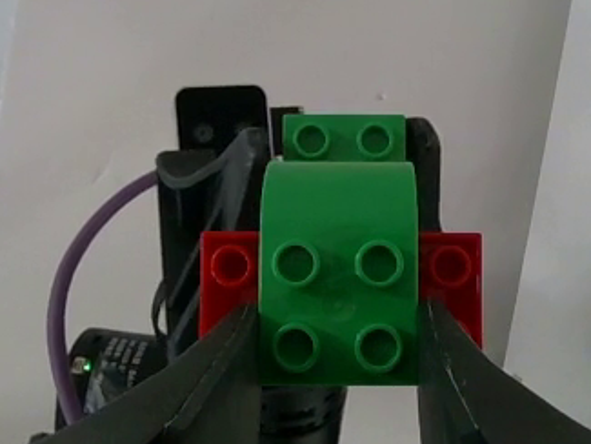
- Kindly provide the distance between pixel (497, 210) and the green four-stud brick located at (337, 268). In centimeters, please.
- 67.4 centimeters
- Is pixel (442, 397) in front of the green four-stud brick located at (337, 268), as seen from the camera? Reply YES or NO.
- YES
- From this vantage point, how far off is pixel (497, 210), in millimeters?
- It's about 777 millimeters away.
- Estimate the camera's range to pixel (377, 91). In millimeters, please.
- It's 766 millimeters away.
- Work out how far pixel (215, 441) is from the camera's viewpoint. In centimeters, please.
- Depth: 10.0 centimeters.
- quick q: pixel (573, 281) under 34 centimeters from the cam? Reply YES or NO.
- NO
